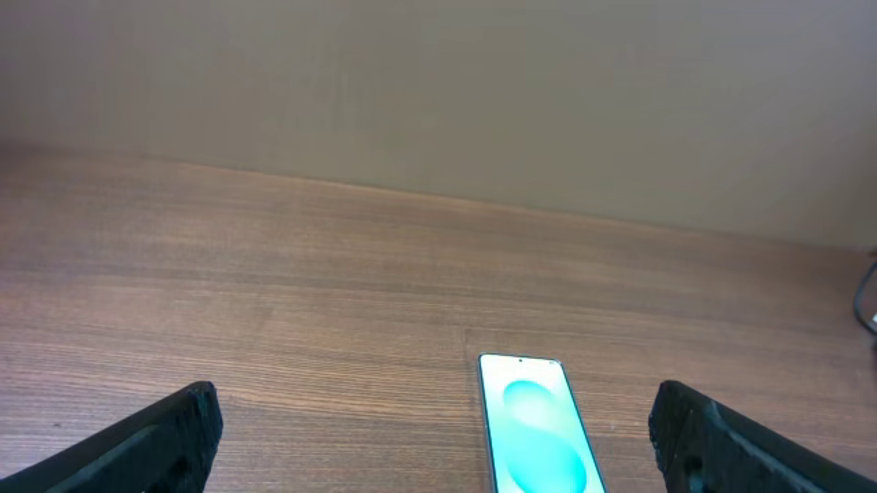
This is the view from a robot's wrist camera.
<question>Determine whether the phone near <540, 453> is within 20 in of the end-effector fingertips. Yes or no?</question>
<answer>yes</answer>
